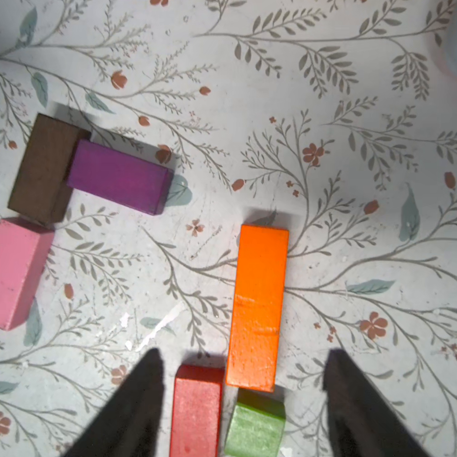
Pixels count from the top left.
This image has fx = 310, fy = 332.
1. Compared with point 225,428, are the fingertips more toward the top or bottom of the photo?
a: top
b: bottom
a
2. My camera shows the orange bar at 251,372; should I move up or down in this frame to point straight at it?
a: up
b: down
b
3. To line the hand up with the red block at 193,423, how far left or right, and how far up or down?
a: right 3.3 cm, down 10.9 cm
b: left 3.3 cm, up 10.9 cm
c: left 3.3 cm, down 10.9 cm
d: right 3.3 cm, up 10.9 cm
c
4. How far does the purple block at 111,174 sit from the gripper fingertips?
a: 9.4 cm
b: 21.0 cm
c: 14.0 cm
c
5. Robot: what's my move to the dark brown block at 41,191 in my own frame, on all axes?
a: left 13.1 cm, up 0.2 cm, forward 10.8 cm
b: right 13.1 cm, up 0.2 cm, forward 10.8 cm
a
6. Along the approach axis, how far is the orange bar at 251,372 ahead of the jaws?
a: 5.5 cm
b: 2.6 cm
a
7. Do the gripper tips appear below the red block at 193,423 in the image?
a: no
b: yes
a
